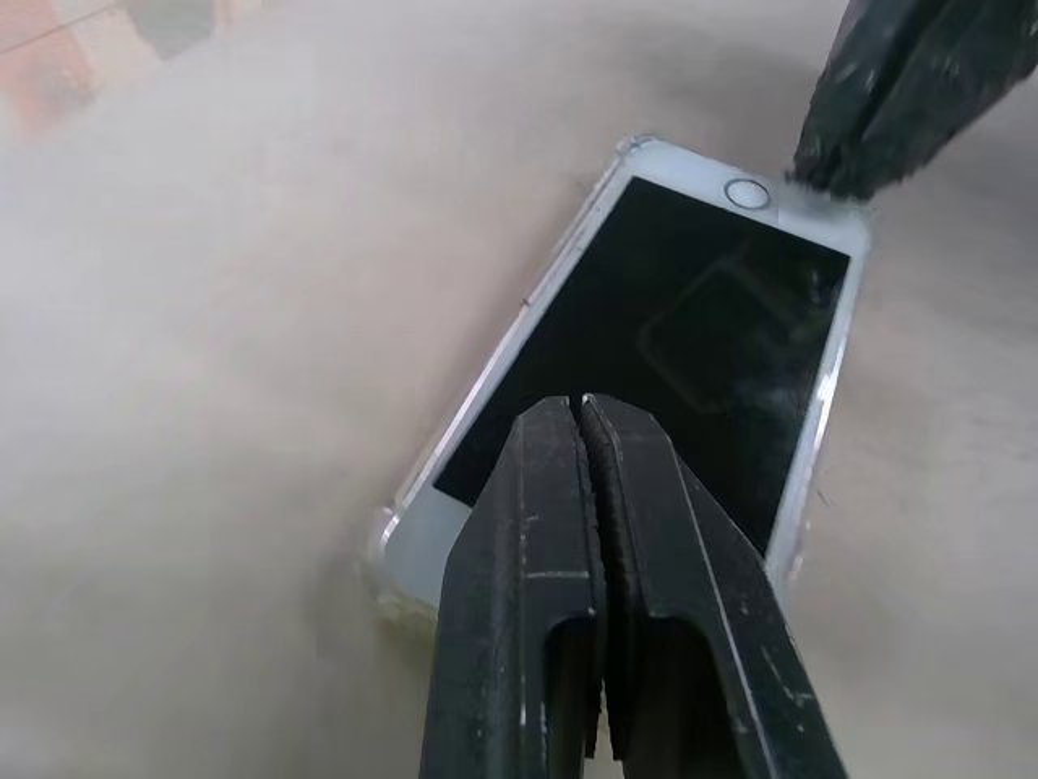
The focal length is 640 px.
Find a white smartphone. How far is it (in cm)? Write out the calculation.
Position in the image: (719, 340)
Edge pixels: (486, 363), (820, 440)
Span in the image = sqrt((820 - 486)**2 + (440 - 363)**2) = 343 px
Real span ~ 6.6 cm
Depth = focal length * real span / span in the image = 640 * 6.6 / 343 = 12.3 cm
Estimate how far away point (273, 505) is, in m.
0.110
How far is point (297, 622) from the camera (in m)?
0.099
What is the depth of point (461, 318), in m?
0.138
